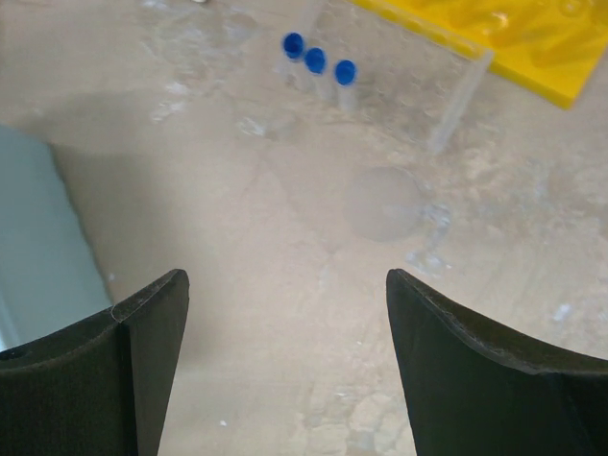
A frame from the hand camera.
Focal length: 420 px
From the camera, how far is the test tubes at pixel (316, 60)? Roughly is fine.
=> Roughly 25 centimetres.
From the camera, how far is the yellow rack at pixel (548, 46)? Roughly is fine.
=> Roughly 30 centimetres.
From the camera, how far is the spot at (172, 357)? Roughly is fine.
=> Roughly 13 centimetres.
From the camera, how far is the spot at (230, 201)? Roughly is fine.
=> Roughly 35 centimetres.
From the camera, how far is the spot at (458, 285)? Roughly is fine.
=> Roughly 33 centimetres.
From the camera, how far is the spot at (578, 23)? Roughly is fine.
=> Roughly 29 centimetres.
